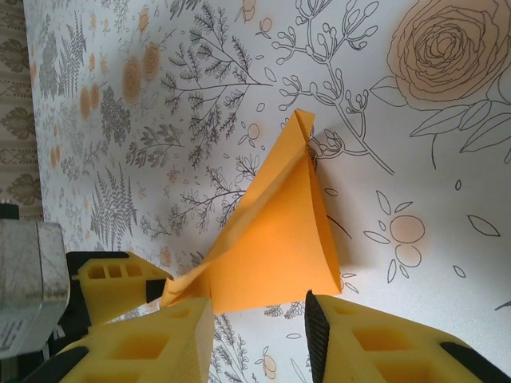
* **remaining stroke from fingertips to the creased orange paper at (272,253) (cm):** 6
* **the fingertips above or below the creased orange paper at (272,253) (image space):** below
